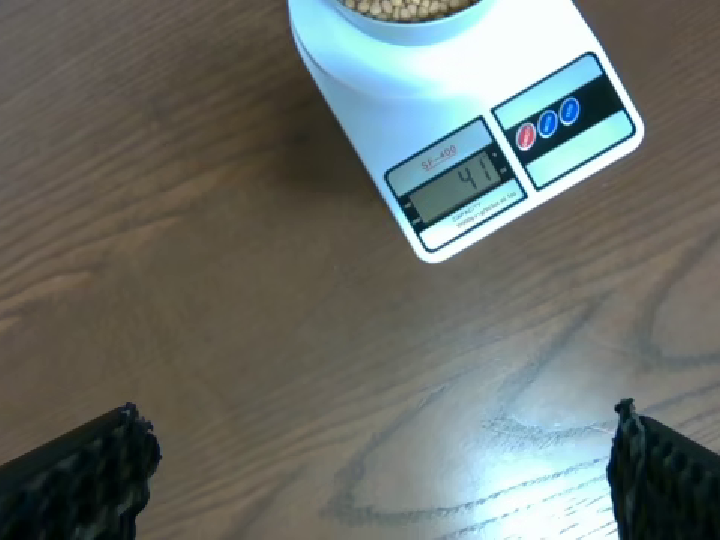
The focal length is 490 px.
Quick one: in the hand's frame, is the scale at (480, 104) up or down from the tool line, and how far?

Jog 1.4 inches up.

Is 4 inches more than the distance from the fingertips to the display at (470, 179)?

nope

How far ahead of the fingertips is the scale, measured along the gripper's pointing direction?

8.9 inches along the approach axis.

How far to the left or right of where the gripper is pointing is the scale?

Something like 2.2 inches right.

